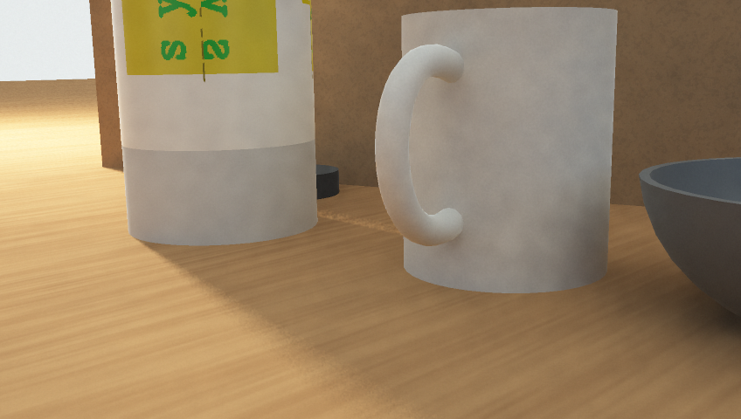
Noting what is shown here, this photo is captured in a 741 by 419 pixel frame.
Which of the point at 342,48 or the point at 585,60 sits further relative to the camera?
the point at 342,48

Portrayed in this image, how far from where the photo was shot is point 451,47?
0.818ft

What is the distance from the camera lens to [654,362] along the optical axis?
196 mm

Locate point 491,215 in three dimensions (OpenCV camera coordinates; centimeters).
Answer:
(3.9, 0.2, 25.3)

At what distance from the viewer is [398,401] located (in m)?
0.176

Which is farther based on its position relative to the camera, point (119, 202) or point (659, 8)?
point (119, 202)

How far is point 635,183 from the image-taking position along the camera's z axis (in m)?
0.402

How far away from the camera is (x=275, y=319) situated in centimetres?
23.4

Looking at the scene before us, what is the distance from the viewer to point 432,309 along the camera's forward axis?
241mm

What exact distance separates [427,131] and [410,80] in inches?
1.45

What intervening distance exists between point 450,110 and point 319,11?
0.248 meters

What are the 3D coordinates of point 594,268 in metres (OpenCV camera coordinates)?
(0.076, 0.020, 0.267)

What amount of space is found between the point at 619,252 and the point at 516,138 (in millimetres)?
88

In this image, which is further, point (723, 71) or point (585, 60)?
point (723, 71)

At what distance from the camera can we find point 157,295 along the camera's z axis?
0.261 meters

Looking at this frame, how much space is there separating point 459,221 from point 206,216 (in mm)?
122

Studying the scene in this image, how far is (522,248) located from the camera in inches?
9.98
